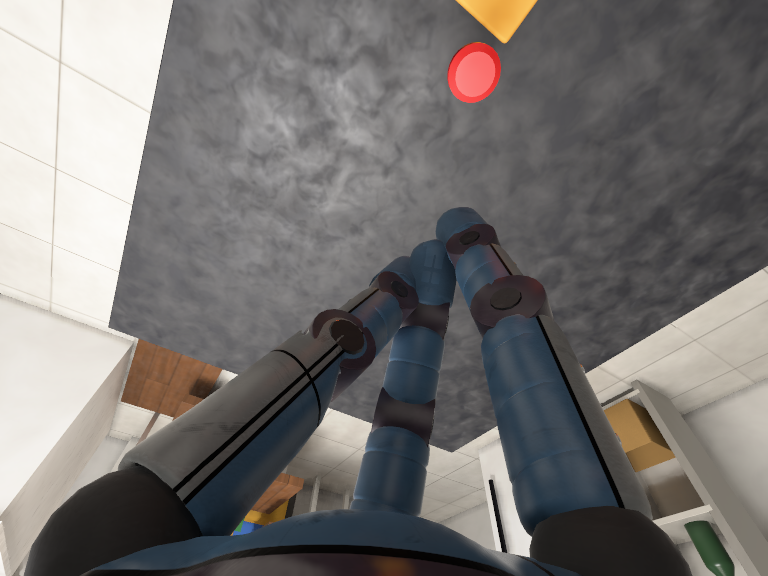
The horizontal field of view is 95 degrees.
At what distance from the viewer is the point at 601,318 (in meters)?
0.693

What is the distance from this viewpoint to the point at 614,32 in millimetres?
407

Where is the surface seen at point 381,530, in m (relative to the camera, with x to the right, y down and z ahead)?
(0.000, 0.021, 0.031)

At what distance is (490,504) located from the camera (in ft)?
7.424

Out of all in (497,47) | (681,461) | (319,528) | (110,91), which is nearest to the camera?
(319,528)

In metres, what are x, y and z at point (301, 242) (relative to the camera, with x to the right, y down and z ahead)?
(-0.141, -0.078, 0.601)

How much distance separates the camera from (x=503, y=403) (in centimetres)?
6.7

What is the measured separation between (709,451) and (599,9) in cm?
261.2

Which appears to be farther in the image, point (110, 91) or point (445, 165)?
point (110, 91)

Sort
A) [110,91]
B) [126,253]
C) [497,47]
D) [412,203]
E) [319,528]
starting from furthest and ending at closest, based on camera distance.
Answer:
[110,91] → [126,253] → [412,203] → [497,47] → [319,528]

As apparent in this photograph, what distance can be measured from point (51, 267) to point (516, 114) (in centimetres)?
203.8

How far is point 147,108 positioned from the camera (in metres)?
1.160

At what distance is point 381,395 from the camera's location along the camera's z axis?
10.9 centimetres

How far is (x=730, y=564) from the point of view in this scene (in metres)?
1.446

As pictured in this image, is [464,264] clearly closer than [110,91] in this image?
Yes

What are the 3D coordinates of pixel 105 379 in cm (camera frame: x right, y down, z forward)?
(-136.4, 44.8, 172.0)

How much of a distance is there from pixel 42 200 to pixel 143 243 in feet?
4.058

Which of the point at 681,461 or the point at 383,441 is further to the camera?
the point at 681,461

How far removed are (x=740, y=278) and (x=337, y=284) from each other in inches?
28.33

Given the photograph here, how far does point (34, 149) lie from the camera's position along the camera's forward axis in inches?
49.52

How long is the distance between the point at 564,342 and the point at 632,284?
70.2cm

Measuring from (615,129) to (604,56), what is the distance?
9.5cm

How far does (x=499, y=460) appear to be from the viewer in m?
2.355
